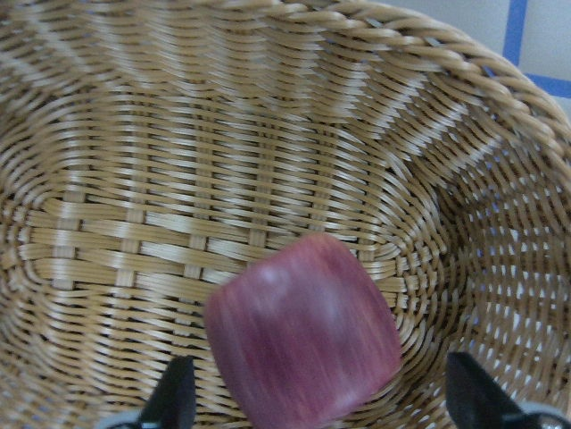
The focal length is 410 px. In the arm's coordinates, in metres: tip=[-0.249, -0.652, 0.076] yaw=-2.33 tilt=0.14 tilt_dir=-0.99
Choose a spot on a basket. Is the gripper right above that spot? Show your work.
Basket: at (181, 138)
Going straight down, the gripper lands at: (318, 366)
Error right in the image: about -0.065 m
Error up in the image: about 0.103 m
Image right, in the arm's axes = (cos(yaw), sin(yaw)) = (cos(-2.33), sin(-2.33)) = (-0.688, -0.725)
Image up, in the arm's axes = (-sin(yaw), cos(yaw)) = (0.725, -0.688)
Move = error right * image right + error up * image up = -0.065 * (-0.688, -0.725) + 0.103 * (0.725, -0.688) = (0.119, -0.024) m
Target = tip + move = (-0.249, -0.652) + (0.119, -0.024) = (-0.130, -0.676) m
Length of the move = sqrt(0.119^2 + (-0.024)^2) = 0.121 m
Lined up (within 0.02 m)? 0.121 >= 0.02, so no
